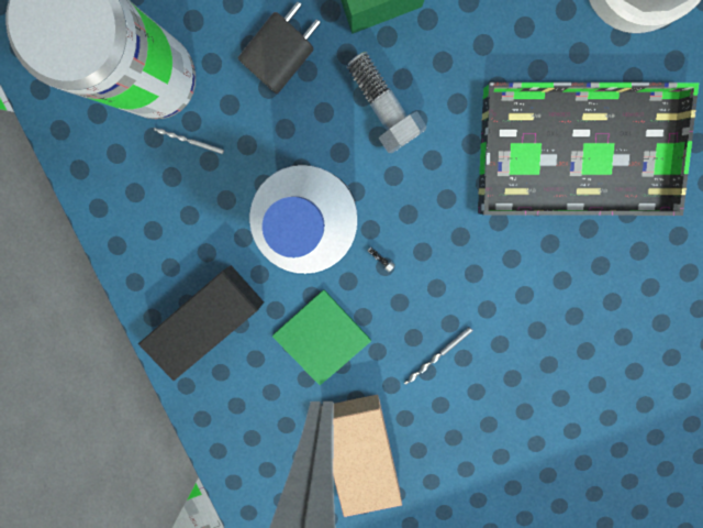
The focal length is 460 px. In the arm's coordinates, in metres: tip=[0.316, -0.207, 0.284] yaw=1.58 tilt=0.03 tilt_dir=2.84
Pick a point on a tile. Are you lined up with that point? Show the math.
Tile: pixel (322, 337)
Where the gripper would land: (343, 259)
Error right in the image ~ -0.019 m
Error up in the image ~ -0.068 m
Image right, in the arm's axes = (cos(yaw), sin(yaw)) = (cos(1.58), sin(1.58)) = (-0.009, 1.000)
Image up, in the arm's axes = (-sin(yaw), cos(yaw)) = (-1.000, -0.009)
Move = error right * image right + error up * image up = -0.019 * (-0.009, 1.000) + (-0.068) * (-1.000, -0.009) = (0.068, -0.018) m
Goal = tip + move = (0.316, -0.207) + (0.068, -0.018) = (0.384, -0.225) m
Length of the move = sqrt(0.068**2 + (-0.018)**2) = 0.070 m
Lined up (within 0.02 m)? 0.070 >= 0.02, so no
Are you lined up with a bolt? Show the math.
Bolt: pixel (381, 260)
Where the gripper would land: (343, 259)
Error right in the image ~ 0.033 m
Error up in the image ~ 0.000 m
Image right, in the arm's axes = (cos(yaw), sin(yaw)) = (cos(1.58), sin(1.58)) = (-0.009, 1.000)
Image up, in the arm's axes = (-sin(yaw), cos(yaw)) = (-1.000, -0.009)
Move = error right * image right + error up * image up = 0.033 * (-0.009, 1.000) + 0.000 * (-1.000, -0.009) = (0.000, 0.033) m
Goal = tip + move = (0.316, -0.207) + (0.000, 0.033) = (0.316, -0.174) m
Length of the move = sqrt(0.000**2 + 0.033**2) = 0.033 m
Lined up (within 0.02 m)? 0.033 >= 0.02, so no
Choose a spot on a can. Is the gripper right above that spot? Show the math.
Can: pixel (102, 54)
Where the gripper would land: (343, 259)
Error right in the image ~ -0.127 m
Error up in the image ~ 0.134 m
Image right, in the arm's axes = (cos(yaw), sin(yaw)) = (cos(1.58), sin(1.58)) = (-0.009, 1.000)
Image up, in the arm's axes = (-sin(yaw), cos(yaw)) = (-1.000, -0.009)
Move = error right * image right + error up * image up = -0.127 * (-0.009, 1.000) + 0.134 * (-1.000, -0.009) = (-0.133, -0.128) m
Goal = tip + move = (0.316, -0.207) + (-0.133, -0.128) = (0.183, -0.335) m
Length of the move = sqrt((-0.133)**2 + (-0.128)**2) = 0.185 m
Lined up (within 0.02 m)? 0.185 >= 0.02, so no
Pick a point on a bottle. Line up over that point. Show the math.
Bottle: pixel (303, 219)
Where the gripper would land: (343, 259)
Error right in the image ~ -0.015 m
Error up in the image ~ 0.046 m
Image right, in the arm's axes = (cos(yaw), sin(yaw)) = (cos(1.58), sin(1.58)) = (-0.009, 1.000)
Image up, in the arm's axes = (-sin(yaw), cos(yaw)) = (-1.000, -0.009)
Move = error right * image right + error up * image up = -0.015 * (-0.009, 1.000) + 0.046 * (-1.000, -0.009) = (-0.046, -0.015) m
Goal = tip + move = (0.316, -0.207) + (-0.046, -0.015) = (0.270, -0.222) m
Length of the move = sqrt((-0.046)**2 + (-0.015)**2) = 0.048 m
Lined up before the move (within 0.02 m)? 0.048 >= 0.02, so no
